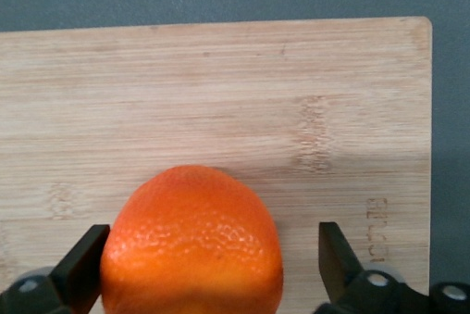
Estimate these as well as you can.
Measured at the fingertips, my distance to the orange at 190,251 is 51 mm.
